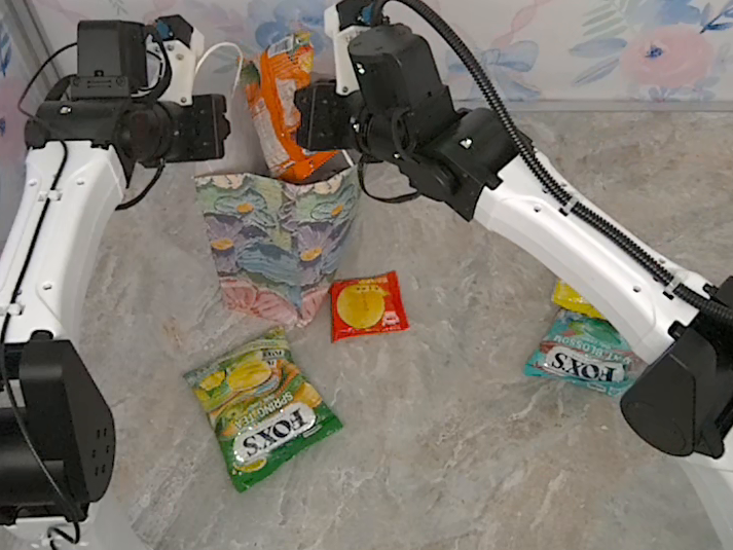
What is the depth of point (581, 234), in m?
0.577
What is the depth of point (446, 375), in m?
0.950
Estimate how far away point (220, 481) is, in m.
0.859
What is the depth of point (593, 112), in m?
1.225
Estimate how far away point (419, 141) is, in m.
0.643
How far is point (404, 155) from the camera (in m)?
0.637
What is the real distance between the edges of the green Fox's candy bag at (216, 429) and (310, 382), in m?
0.118
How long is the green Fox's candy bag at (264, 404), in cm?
16.5
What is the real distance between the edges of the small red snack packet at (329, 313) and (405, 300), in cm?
10.1
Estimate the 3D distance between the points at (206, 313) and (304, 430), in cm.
21.5
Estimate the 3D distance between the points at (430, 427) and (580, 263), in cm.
41.0
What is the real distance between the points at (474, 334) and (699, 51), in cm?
58.6
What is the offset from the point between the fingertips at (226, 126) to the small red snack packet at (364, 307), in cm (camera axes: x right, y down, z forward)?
15.3, 22.4, 11.5
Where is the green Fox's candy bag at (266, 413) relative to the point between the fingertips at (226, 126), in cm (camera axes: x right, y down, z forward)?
4.4, 32.9, 0.9
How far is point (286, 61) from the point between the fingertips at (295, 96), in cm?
3.9
